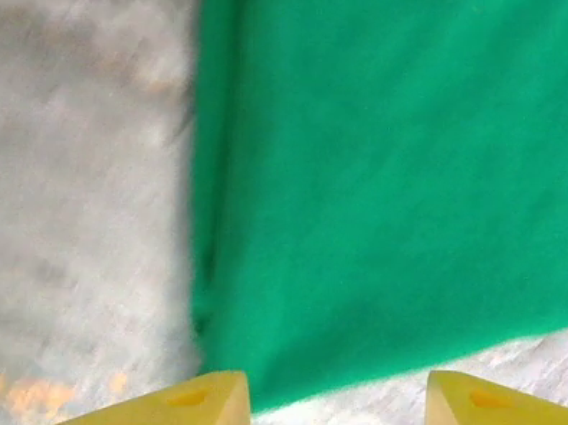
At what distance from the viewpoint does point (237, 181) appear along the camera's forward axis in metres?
0.147

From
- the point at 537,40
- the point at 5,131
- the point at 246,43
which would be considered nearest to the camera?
the point at 5,131

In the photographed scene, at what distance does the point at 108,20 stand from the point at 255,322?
84mm

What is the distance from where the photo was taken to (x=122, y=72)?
13.9 centimetres

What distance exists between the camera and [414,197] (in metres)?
0.181

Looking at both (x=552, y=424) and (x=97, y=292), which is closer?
(x=552, y=424)

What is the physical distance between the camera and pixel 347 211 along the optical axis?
0.551ft

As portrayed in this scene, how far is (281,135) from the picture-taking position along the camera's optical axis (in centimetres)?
15.4

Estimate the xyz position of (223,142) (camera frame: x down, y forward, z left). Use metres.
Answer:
(-0.018, 0.149, 0.016)

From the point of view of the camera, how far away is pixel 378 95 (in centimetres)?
16.9

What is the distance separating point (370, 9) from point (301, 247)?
0.241 ft

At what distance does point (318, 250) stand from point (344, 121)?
39mm

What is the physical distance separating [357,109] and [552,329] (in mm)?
130

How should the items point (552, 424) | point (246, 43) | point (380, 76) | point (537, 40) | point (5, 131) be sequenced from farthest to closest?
point (537, 40) → point (380, 76) → point (246, 43) → point (5, 131) → point (552, 424)

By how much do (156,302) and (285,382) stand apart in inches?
1.63

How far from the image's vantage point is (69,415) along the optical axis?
5.52 inches

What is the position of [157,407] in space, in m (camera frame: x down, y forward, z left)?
(0.026, 0.079, 0.017)

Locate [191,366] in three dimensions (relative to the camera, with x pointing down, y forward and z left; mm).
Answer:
(41, 156, 24)

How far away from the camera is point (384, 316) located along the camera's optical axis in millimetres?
177

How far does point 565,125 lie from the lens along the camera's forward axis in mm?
220

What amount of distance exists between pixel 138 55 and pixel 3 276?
2.36 inches

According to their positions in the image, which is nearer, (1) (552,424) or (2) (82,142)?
(1) (552,424)

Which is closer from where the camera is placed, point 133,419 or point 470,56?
point 133,419
